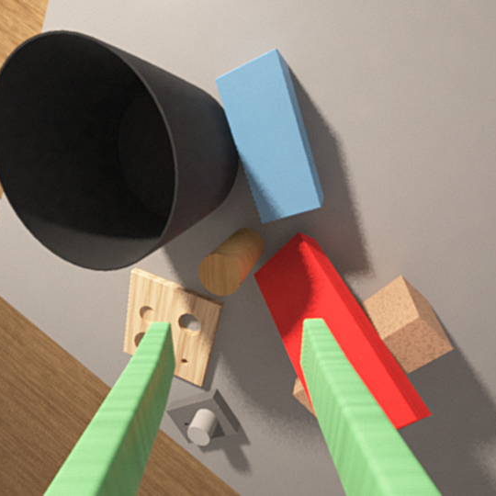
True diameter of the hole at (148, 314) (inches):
1 in
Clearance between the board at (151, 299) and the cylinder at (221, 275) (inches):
2 in
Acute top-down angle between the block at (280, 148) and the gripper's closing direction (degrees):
71°
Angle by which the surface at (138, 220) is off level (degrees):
87°
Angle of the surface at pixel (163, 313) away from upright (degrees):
90°
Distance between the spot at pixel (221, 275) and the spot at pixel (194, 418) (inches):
9 in
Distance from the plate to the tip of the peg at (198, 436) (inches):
1 in
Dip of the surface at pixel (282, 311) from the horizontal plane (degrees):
44°
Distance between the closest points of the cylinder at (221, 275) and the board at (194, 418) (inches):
7 in
